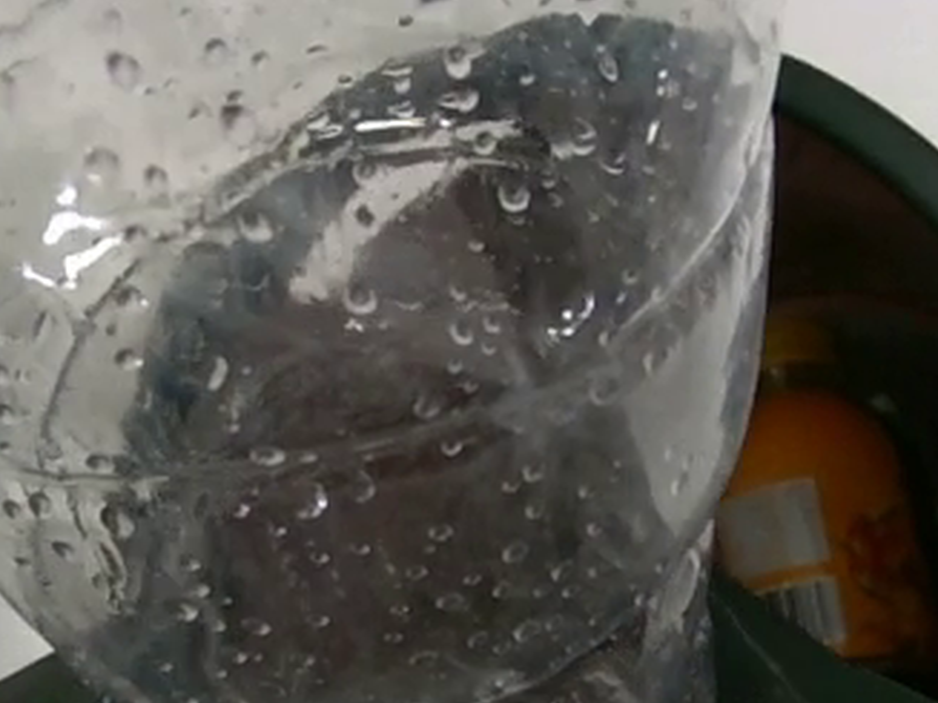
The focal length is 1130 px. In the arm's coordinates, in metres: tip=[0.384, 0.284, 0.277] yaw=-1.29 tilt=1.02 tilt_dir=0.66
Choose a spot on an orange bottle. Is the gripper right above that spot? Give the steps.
Orange bottle: at (818, 526)
Where the gripper would land: (827, 528)
Error right in the picture: about -0.003 m
Error up in the picture: about 0.001 m
Picture right, in the arm's axes = (cos(yaw), sin(yaw)) = (cos(-1.29), sin(-1.29)) = (0.277, -0.961)
Picture up, in the arm's axes = (-sin(yaw), cos(yaw)) = (0.961, 0.277)
Move = error right * picture right + error up * picture up = -0.003 * (0.277, -0.961) + 0.001 * (0.961, 0.277) = (0.000, 0.003) m
Target = tip + move = (0.384, 0.284) + (0.000, 0.003) = (0.384, 0.287) m
Length of the move = sqrt(0.000^2 + 0.003^2) = 0.003 m
Lined up (within 0.02 m)? 0.003 < 0.02, so yes
